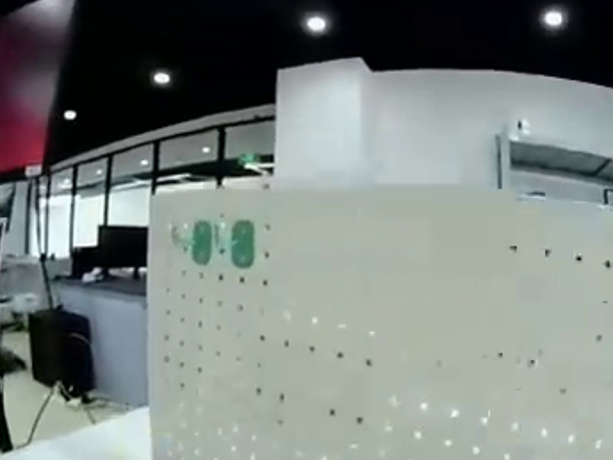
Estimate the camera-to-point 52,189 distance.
520 cm.
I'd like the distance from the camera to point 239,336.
34 cm.
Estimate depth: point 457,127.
255 cm.
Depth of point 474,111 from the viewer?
250 cm.
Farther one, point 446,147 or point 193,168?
Point 193,168.
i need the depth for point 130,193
469 cm.
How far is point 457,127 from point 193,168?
294 cm.
